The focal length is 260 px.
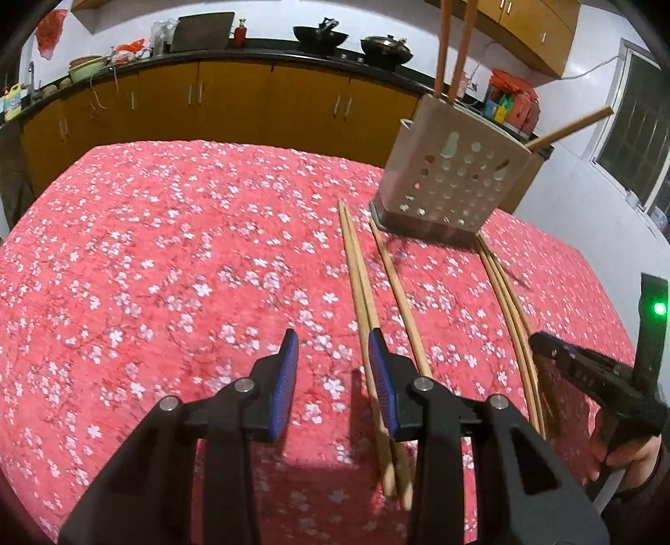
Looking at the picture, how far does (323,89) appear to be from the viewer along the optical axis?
101.6 cm

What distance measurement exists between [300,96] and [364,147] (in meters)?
0.446

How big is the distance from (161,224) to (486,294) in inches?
12.74

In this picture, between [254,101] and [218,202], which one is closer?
[218,202]

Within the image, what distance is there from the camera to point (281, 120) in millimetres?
1116

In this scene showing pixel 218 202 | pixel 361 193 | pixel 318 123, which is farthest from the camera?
pixel 318 123

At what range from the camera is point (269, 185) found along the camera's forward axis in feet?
0.868

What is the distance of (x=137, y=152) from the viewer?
0.863ft

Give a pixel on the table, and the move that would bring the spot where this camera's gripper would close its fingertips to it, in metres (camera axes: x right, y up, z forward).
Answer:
(168, 252), offset (-0.131, 0.052, 0.043)

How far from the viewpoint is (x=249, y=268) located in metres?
0.184

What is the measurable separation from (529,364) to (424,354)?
0.415 ft

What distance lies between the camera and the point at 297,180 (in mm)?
283

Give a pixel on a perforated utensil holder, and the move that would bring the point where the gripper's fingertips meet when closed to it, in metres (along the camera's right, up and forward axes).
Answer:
(449, 174), offset (0.107, 0.126, 0.078)

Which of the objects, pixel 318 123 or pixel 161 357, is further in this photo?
pixel 318 123

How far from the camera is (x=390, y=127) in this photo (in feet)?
3.927

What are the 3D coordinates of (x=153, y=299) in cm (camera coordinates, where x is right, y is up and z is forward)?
(-12.4, -1.8, 14.5)

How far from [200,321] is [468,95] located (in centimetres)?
222.7

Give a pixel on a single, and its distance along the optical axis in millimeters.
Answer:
(397, 294), 199 millimeters

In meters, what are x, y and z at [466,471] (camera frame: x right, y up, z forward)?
(0.086, -0.129, 0.114)

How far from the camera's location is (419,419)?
67mm
